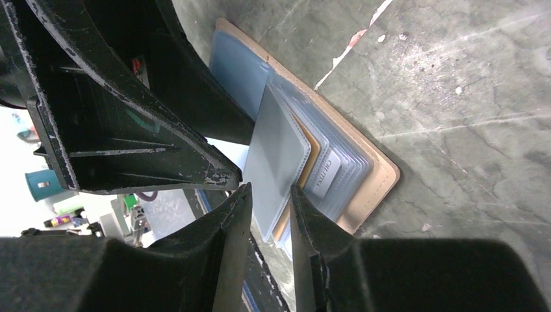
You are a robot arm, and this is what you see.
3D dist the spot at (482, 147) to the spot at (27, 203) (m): 2.985
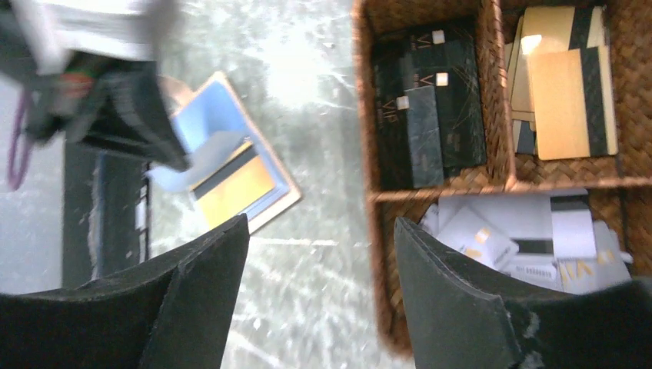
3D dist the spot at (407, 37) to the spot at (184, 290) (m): 0.284
